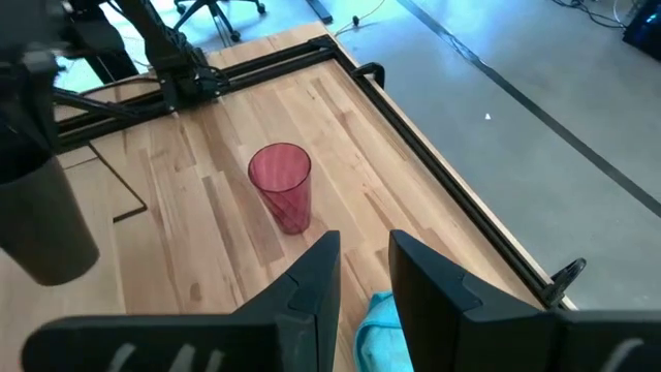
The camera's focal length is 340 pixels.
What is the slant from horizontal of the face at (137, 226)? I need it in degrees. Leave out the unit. 0
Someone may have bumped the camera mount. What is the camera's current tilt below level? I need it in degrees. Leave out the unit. 56
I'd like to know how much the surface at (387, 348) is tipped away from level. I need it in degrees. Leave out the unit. 6
